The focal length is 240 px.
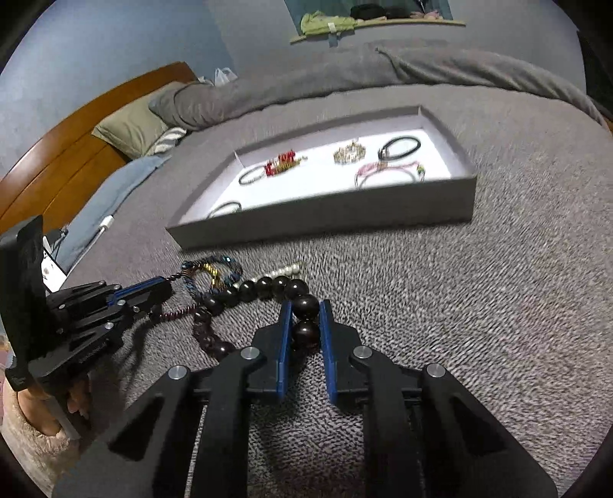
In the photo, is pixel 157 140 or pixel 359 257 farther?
pixel 157 140

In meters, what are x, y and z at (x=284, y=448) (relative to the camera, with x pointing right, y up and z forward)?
(-0.009, -0.089, 0.079)

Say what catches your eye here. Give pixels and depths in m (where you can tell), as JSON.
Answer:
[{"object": "thin dark red bead bracelet", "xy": [180, 312]}, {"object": "grey tray", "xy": [326, 220], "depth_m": 0.171}, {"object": "wooden headboard", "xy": [58, 164]}, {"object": "large dark bead bracelet", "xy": [264, 285]}, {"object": "short pearl strand", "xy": [286, 269]}]

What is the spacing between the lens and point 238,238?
0.210 m

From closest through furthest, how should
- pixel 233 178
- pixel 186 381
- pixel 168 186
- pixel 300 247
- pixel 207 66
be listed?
pixel 186 381 < pixel 300 247 < pixel 233 178 < pixel 168 186 < pixel 207 66

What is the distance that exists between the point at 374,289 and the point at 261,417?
9.4 centimetres

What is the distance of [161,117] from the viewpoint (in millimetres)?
905

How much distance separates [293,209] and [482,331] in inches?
5.65

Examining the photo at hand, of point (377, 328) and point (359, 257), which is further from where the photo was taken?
point (359, 257)

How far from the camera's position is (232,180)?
1.119 ft

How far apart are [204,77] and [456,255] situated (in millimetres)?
2200

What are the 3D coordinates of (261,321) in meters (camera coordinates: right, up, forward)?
(-0.027, -0.044, 0.144)

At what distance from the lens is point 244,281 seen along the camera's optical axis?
6.47 inches

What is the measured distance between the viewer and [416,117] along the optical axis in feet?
0.803

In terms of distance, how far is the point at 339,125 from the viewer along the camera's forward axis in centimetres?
28.6

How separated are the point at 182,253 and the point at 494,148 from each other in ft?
1.264

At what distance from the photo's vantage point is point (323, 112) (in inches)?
18.07

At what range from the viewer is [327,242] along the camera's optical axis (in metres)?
0.174
